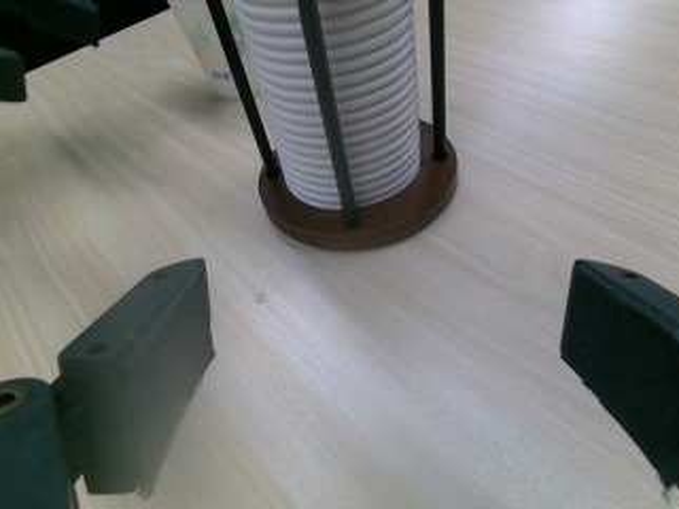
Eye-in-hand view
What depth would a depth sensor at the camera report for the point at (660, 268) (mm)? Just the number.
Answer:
189
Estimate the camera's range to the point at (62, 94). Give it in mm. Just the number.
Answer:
403
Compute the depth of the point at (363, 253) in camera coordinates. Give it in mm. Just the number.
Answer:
221
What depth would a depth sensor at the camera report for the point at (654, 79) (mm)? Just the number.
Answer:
275
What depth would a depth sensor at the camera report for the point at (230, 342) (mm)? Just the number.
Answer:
200
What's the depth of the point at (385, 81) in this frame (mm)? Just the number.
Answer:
185
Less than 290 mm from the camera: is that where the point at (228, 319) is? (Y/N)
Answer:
Y
